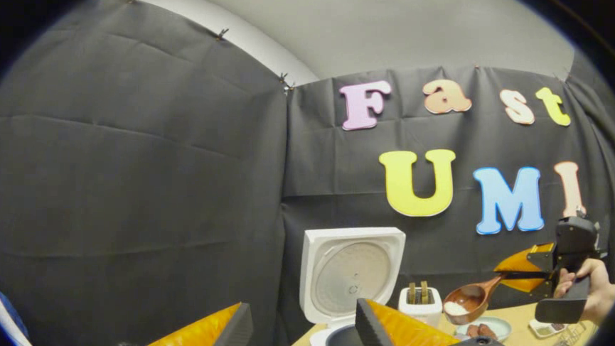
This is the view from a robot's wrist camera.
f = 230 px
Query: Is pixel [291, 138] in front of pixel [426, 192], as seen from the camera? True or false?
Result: false
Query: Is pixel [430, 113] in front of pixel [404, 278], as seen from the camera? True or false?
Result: false
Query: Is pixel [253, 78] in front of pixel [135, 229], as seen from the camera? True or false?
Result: false
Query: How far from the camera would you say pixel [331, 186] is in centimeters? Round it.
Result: 113 cm
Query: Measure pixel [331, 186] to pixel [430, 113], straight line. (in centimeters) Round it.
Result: 69 cm
